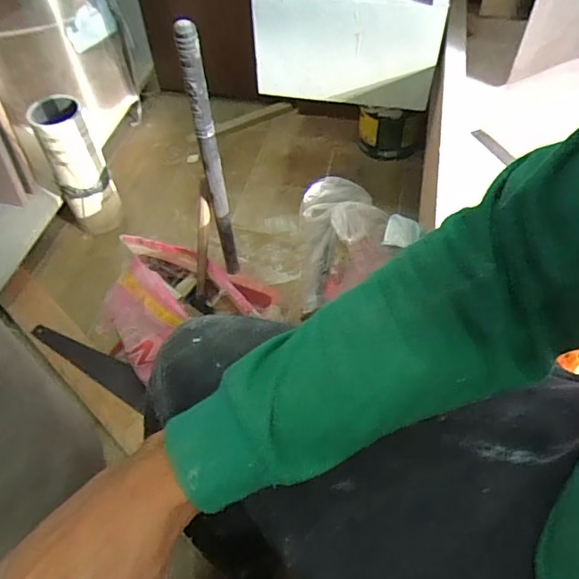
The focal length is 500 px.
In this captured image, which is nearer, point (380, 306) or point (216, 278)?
point (380, 306)

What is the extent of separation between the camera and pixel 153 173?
1.386m

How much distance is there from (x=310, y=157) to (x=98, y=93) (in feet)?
2.020

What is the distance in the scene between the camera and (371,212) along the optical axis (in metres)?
0.848

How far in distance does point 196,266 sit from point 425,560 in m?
0.772

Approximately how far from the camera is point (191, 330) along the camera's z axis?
0.441 metres

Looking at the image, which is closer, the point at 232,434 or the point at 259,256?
the point at 232,434

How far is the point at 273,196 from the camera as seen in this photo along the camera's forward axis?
131.0cm

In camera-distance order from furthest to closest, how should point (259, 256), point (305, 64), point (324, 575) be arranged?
point (259, 256)
point (305, 64)
point (324, 575)

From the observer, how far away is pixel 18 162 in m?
1.150

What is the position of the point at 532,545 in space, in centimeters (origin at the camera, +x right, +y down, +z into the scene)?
(16.5, 17.4, 34.3)

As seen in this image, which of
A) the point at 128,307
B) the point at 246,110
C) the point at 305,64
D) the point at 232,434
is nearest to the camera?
the point at 232,434

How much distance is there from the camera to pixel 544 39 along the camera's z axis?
925mm

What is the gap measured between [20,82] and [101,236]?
0.460m

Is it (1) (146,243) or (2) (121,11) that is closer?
(1) (146,243)

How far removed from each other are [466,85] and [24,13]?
102.9cm

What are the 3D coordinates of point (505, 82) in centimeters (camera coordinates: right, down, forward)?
(41.4, -39.7, 96.5)

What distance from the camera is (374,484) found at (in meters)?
0.363

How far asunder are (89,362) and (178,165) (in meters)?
0.658

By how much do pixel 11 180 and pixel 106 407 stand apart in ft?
1.911

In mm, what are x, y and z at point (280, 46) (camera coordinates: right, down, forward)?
(-18, -467, 969)

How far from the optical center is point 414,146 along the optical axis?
53.76 inches

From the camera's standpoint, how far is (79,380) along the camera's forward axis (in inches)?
39.41
